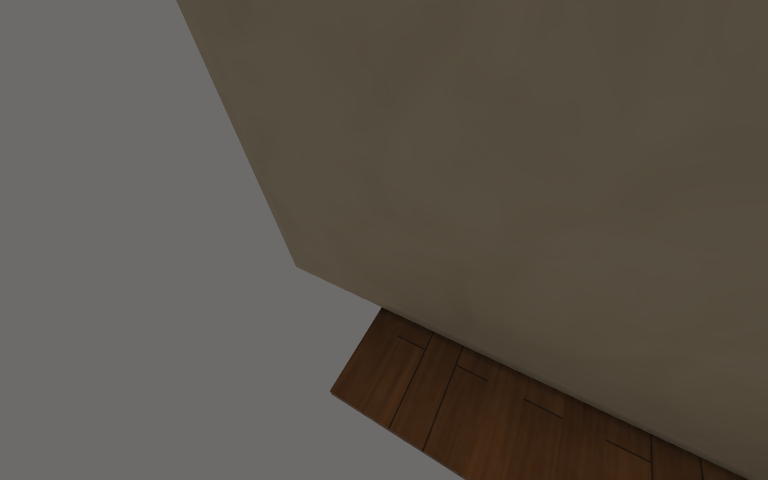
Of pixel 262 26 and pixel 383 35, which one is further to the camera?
pixel 262 26

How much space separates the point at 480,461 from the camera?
3.415 feet

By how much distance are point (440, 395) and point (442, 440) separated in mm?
152

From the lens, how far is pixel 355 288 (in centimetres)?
148.1

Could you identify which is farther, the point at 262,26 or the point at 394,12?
the point at 262,26

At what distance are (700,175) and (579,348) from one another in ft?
2.12

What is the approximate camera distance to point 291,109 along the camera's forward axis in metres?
0.86

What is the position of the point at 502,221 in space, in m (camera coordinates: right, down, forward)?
(0.306, -0.048, 0.762)

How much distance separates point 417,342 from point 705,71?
120.2 centimetres

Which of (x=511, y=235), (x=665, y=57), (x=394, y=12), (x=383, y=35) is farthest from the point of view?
(x=511, y=235)

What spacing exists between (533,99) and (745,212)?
0.40 m

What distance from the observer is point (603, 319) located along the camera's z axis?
81.6 centimetres

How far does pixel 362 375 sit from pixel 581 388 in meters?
0.84

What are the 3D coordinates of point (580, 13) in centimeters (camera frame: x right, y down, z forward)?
(29.2, -33.7, 43.9)

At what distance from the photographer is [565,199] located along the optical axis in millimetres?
641

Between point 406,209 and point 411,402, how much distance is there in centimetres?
79.1

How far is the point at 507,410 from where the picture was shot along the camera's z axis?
1142 mm

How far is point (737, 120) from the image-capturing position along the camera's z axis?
0.43m

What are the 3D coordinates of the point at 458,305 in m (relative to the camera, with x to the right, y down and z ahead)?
(0.284, 0.250, 1.125)

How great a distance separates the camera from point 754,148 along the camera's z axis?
0.44 m

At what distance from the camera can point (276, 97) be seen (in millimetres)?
863

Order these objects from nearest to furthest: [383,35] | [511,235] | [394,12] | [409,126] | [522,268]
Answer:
[394,12], [383,35], [409,126], [511,235], [522,268]

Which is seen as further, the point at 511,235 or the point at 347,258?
the point at 347,258
